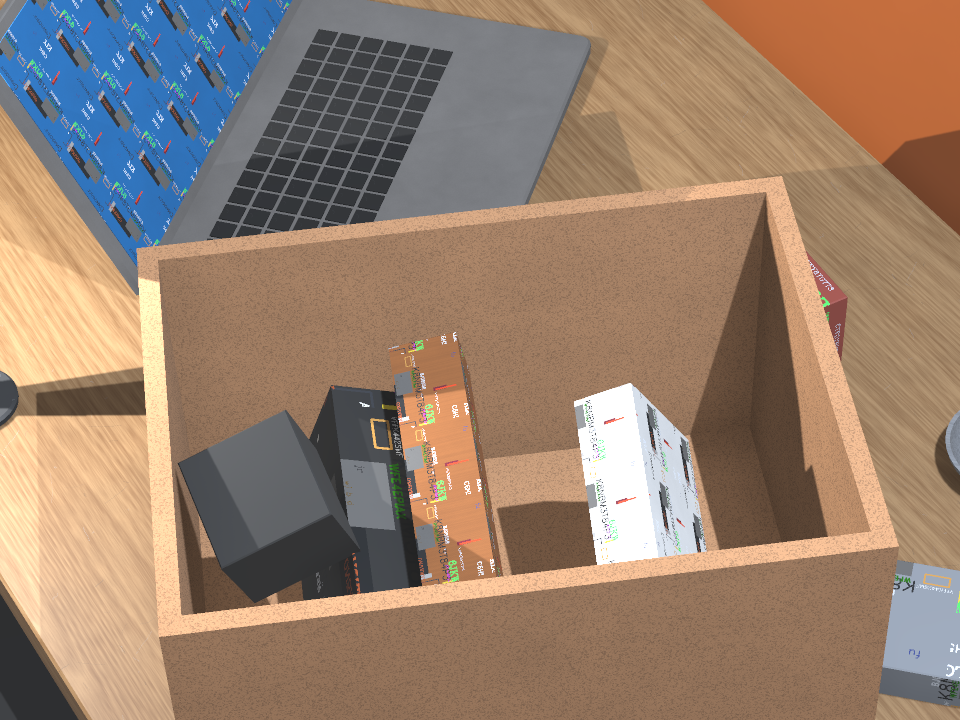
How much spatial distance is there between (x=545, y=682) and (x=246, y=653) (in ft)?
0.565

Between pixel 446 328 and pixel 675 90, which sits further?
pixel 675 90

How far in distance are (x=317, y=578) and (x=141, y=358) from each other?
31.2cm

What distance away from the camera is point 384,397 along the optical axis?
159.3 centimetres

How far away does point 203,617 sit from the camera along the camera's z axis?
1.373 metres

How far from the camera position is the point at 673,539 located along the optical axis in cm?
151.6

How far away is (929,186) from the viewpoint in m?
1.883

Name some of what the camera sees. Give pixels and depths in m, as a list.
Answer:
- laptop (278,113): 1.970 m

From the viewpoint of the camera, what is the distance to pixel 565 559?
5.486 feet

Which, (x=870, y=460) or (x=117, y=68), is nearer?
(x=870, y=460)

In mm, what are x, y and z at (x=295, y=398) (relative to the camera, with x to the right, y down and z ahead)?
(-119, 25, 1667)

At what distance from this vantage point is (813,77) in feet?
6.446

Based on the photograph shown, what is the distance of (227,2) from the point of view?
1.975 meters

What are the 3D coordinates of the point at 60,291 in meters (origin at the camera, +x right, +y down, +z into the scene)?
(-0.303, -0.049, 1.862)

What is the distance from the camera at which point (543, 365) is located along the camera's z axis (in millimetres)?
1675

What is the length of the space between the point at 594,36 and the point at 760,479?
47.9 centimetres

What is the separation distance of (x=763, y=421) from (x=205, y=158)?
19.43 inches

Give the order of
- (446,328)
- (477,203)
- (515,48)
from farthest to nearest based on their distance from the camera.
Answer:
(515,48) > (477,203) > (446,328)
